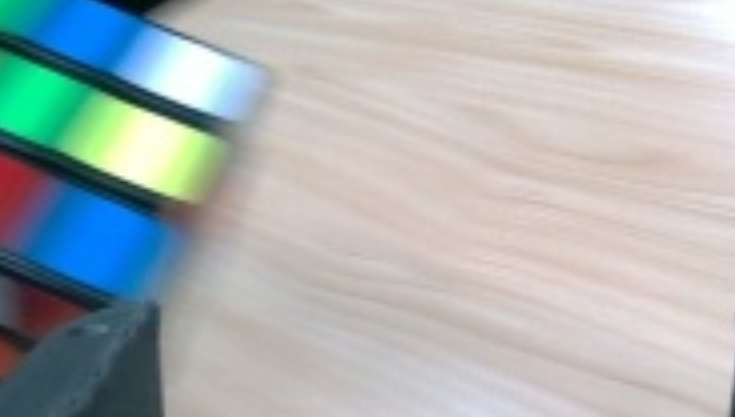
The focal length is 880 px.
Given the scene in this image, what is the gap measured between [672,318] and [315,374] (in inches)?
4.64

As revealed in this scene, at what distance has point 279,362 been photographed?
30.6 centimetres

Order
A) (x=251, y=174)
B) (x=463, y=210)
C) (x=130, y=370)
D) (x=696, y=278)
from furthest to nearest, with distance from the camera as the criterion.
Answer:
(x=251, y=174) > (x=463, y=210) > (x=696, y=278) > (x=130, y=370)

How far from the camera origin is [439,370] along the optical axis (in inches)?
10.97

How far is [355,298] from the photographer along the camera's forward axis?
1.053 ft

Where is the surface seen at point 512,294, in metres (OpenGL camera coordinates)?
(0.050, -0.030, -0.297)

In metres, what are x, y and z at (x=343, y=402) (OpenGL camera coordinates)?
(-0.008, -0.064, -0.280)

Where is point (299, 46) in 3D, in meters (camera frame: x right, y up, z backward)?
(-0.039, 0.093, -0.520)

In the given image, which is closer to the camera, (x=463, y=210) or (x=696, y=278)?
(x=696, y=278)

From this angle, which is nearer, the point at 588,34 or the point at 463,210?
the point at 463,210

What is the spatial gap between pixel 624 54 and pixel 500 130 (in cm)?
7.1

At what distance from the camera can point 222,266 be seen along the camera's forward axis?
0.365 metres

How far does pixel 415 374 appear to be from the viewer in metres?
0.280

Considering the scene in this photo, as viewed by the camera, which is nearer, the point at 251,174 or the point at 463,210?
the point at 463,210

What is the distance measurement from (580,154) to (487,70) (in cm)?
9.3

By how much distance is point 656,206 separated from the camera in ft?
1.014

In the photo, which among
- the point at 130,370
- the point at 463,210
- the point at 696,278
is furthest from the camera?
the point at 463,210

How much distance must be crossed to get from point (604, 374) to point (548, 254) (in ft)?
0.202

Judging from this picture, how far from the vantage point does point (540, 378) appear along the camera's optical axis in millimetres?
263

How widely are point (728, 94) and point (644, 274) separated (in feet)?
0.348

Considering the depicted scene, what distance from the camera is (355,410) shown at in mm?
276

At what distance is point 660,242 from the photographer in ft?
0.967

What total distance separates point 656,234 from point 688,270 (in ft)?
0.071
